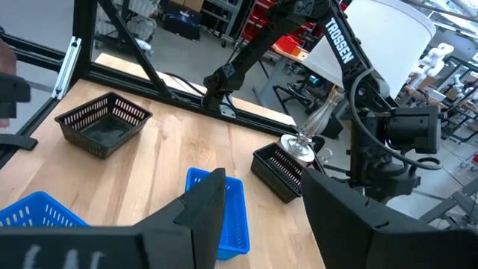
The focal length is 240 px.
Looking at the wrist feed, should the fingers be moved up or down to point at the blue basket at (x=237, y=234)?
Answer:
Camera frame says down.
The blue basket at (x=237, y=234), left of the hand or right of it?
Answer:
Should be left.
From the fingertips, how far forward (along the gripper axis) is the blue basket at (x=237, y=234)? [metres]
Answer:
0.238 m or so.
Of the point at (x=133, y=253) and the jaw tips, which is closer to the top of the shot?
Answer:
The jaw tips are nearer the top of the shot than the point at (x=133, y=253).
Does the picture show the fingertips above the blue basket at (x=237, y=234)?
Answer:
Yes.
